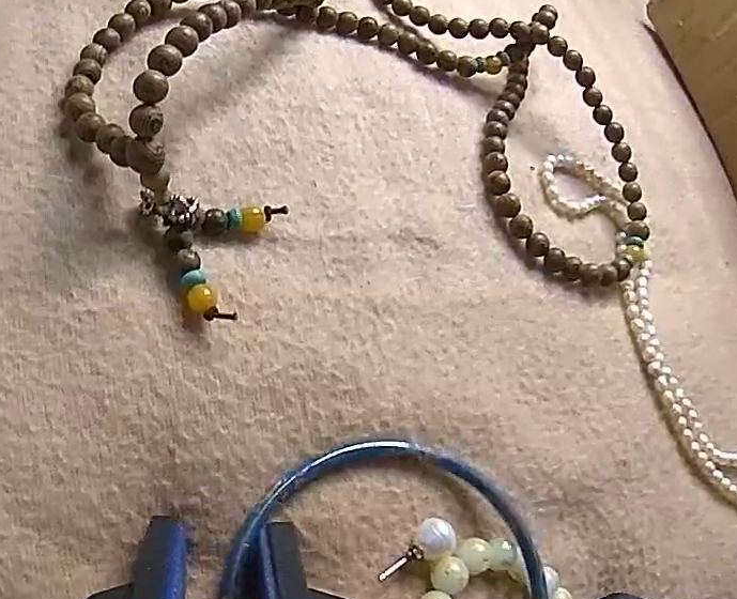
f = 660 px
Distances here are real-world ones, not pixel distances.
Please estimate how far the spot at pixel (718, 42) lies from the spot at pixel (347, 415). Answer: ~24.9 cm.
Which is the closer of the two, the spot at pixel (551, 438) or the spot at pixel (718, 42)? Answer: The spot at pixel (551, 438).
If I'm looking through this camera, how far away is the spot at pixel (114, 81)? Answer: ~14.5 cm.
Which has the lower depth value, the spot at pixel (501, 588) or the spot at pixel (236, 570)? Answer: The spot at pixel (236, 570).
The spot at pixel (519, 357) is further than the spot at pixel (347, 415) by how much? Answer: ~2.8 cm.
